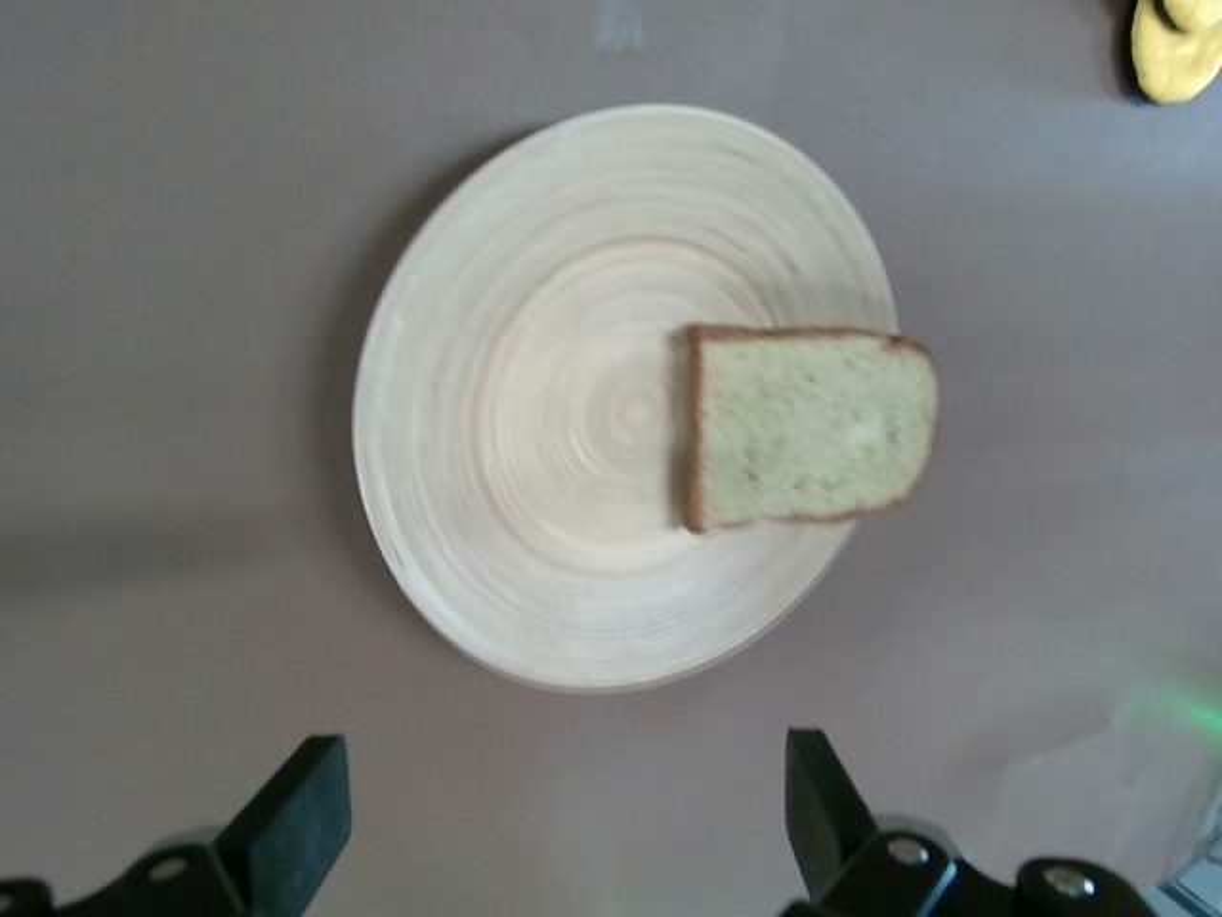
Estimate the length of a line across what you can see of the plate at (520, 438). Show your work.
Real size: about 29.8 cm
Opposite edges: (553, 686), (679, 107)
Apparent size = sqrt((679 - 553)^2 + (686 - 107)^2) = 593 px
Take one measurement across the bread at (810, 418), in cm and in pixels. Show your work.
Real size: about 11.0 cm
Opposite edges: (809, 520), (812, 329)
Apparent size = sqrt((812 - 809)^2 + (520 - 329)^2) = 191 px
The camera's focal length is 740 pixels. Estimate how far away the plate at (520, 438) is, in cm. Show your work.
Depth = focal length * real size / apparent size = 740 * 29.8 / 593 = 37.2 cm
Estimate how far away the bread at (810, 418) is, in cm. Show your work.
Depth = focal length * real size / apparent size = 740 * 11.0 / 191 = 42.6 cm
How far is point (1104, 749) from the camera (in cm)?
78.3
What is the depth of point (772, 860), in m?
0.59
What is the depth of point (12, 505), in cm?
29.7
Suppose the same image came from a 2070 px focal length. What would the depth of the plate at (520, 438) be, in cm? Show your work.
Depth = focal length * real size / apparent size = 2070 * 29.8 / 593 = 104.0 cm
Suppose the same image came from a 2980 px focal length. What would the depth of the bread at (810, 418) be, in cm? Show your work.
Depth = focal length * real size / apparent size = 2980 * 11.0 / 191 = 171.6 cm
